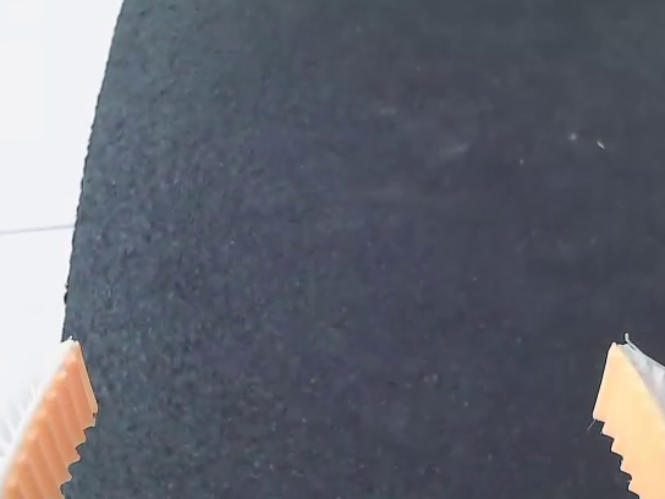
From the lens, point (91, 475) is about 12.5 inches away.
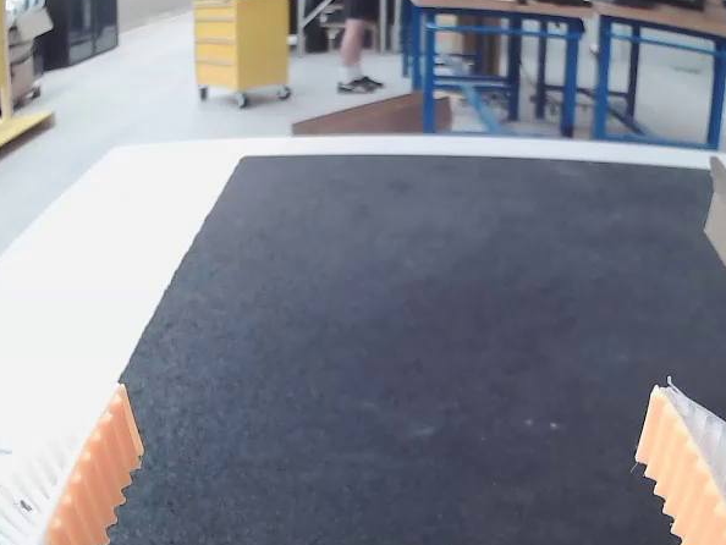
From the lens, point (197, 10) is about 168.5 inches away.
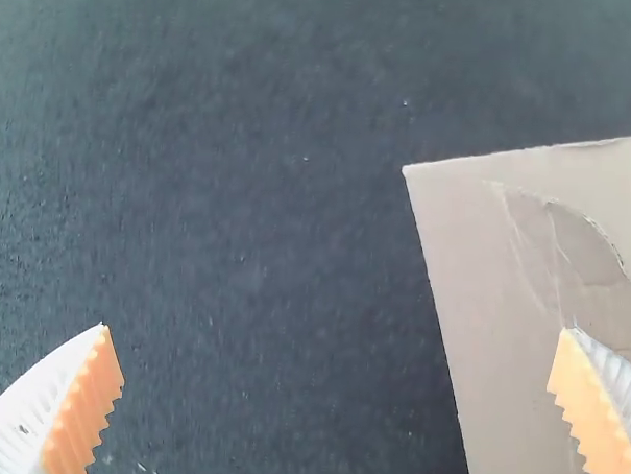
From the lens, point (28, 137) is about 11.6 inches away.
